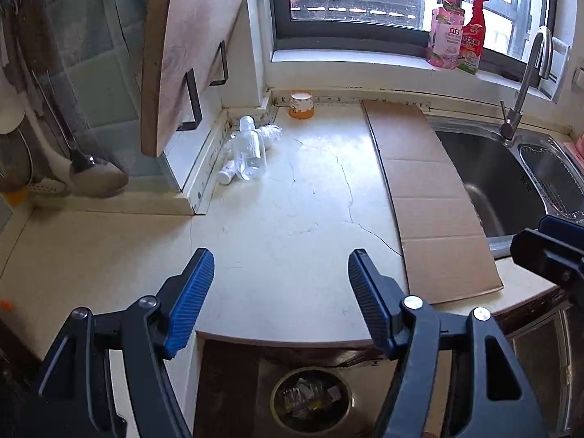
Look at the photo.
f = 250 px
Between the orange-and-white cup at <301, 104> and the small white tube at <226, 175>, the one that lies farther from the camera is the orange-and-white cup.
Straight-line distance, the orange-and-white cup at <301, 104> to the small white tube at <226, 175>: twenty-five centimetres.
The estimated width of the orange-and-white cup at <301, 104> is six centimetres.
Between the round trash bin at <311, 397> and the flat cardboard sheet at <428, 192>, the one closer to the camera is the flat cardboard sheet.
